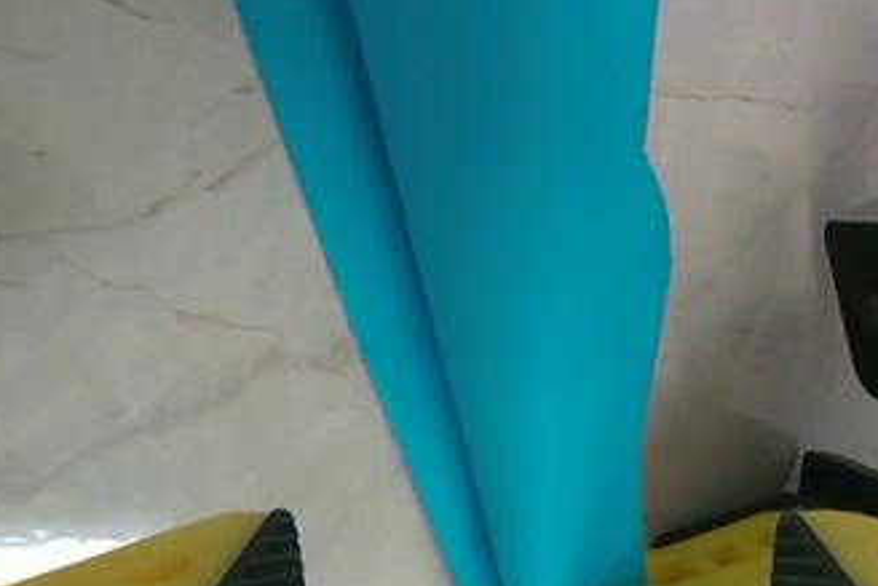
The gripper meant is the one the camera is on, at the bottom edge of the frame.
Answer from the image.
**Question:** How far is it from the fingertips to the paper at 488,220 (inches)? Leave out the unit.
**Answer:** 2.5

